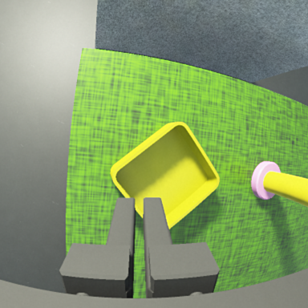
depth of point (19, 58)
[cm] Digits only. 82.4
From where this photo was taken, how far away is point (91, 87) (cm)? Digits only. 34.6
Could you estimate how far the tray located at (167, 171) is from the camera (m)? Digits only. 0.392
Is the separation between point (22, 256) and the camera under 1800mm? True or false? True
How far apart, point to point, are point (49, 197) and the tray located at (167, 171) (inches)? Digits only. 30.1
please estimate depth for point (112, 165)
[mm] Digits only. 366
